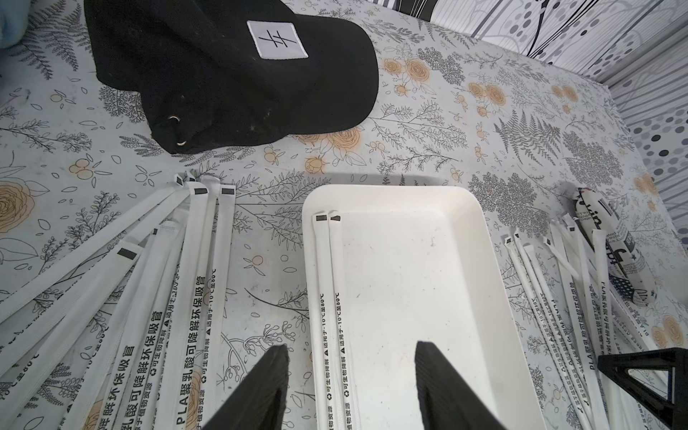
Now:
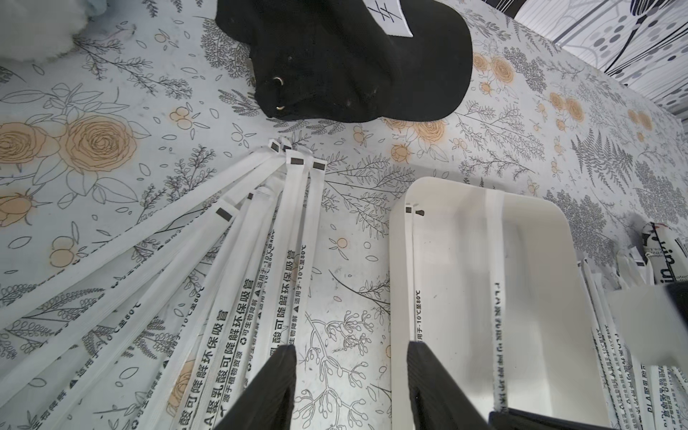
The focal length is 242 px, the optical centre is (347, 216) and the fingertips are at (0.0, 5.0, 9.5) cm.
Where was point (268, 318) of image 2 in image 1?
[177, 345]
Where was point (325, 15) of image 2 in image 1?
[203, 54]
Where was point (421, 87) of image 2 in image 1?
[325, 101]
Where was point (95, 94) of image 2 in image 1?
out of view
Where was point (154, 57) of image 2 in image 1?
[50, 117]
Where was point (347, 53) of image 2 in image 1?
[236, 84]
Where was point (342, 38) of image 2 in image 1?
[225, 71]
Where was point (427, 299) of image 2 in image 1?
[349, 299]
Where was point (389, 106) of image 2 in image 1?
[292, 124]
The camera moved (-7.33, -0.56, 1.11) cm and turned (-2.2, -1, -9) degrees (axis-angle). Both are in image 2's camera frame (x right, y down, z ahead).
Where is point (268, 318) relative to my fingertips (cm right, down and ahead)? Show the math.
Match in image 1: (177, 345)
Lens distortion: small
Corrected for the turn = (177, 345) rotated by (2.2, 1, 9) degrees = (169, 305)
Disparity in x = 169 - 268 = -99 px
Pixels from centre = 169 - 347 = -178 px
Depth = (focal length * move right - pixels from centre * move ahead) / disparity = (242 * (-7.33) - (-178) * 1.11) / (-99) = (-1773.86 - (-197.58)) / (-99) = -1576.28 / (-99) = 15.9 cm
Right of the camera: about -5.2 cm
Down from the camera: about 6.3 cm
Offset = (right, down, depth) - fingertips = (-5.2, 6.3, 15.9) - (0.0, 5.0, 9.5) = (-5.2, 1.3, 6.4) cm
Is that point where the fingertips would close? no
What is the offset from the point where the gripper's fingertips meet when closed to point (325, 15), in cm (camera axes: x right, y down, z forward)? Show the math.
Match in image 1: (203, 54)
Lens distortion: small
Corrected for the turn = (203, 54) rotated by (2.2, 1, 9) degrees = (233, 21)
Disparity in x = 233 - 325 = -92 px
Pixels from centre = 233 - 347 = -114 px
Depth = (focal length * move right - pixels from centre * move ahead) / disparity = (242 * (-7.33) - (-114) * 1.11) / (-92) = (-1773.86 - (-126.54)) / (-92) = -1647.32 / (-92) = 17.9 cm
Right of the camera: about -1.6 cm
Down from the camera: about -13.9 cm
Offset = (right, down, depth) - fingertips = (-1.6, -13.9, 17.9) - (0.0, 5.0, 9.5) = (-1.6, -18.9, 8.4) cm
Is that point where the fingertips would close? no
